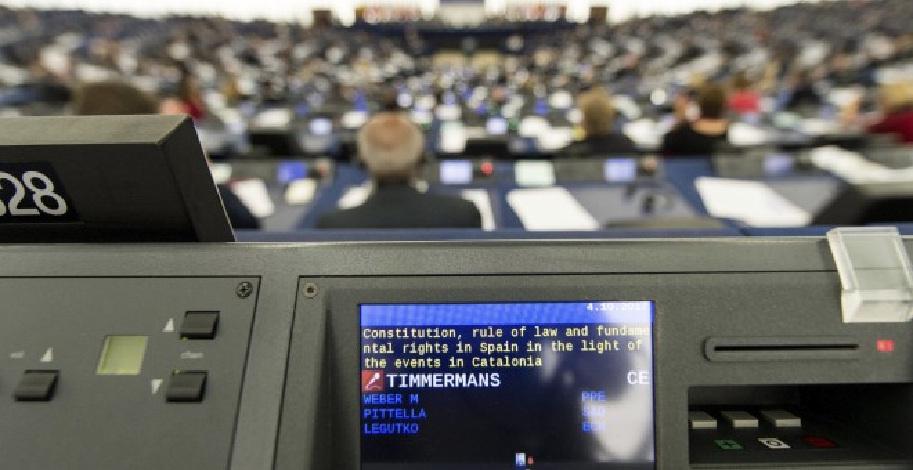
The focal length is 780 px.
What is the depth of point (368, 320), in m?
1.16
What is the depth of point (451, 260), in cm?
117.4
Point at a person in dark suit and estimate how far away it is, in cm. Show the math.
Location: (396, 184)
Edges: (358, 132), (433, 227)
Span in the image = sqrt((433 - 358)^2 + (227 - 132)^2) = 121 px
Actual span ≈ 35.0 cm
Depth = focal length * actual span / span in the image = 780 * 35.0 / 121 = 225.6 cm
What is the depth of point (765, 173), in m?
2.92
